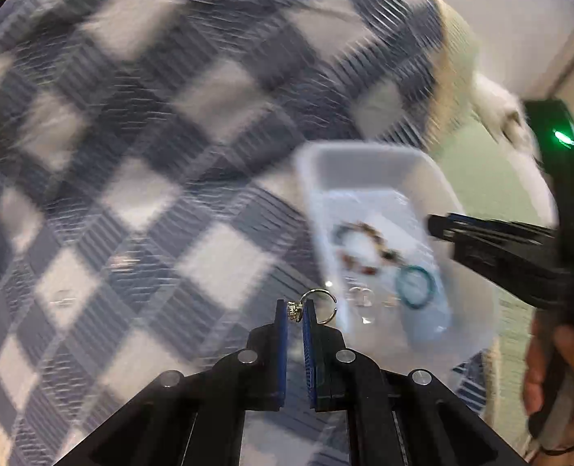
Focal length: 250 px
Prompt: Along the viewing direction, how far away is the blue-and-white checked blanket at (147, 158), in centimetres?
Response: 25.4 centimetres.

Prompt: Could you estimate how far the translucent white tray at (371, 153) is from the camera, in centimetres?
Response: 31.6 centimetres.

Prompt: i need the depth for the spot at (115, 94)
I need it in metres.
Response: 0.184 metres.

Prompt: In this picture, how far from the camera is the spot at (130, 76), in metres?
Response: 0.178 metres.

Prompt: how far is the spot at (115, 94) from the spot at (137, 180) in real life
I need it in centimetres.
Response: 11.3 centimetres.

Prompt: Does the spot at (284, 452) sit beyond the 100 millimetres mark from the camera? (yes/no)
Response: Yes.

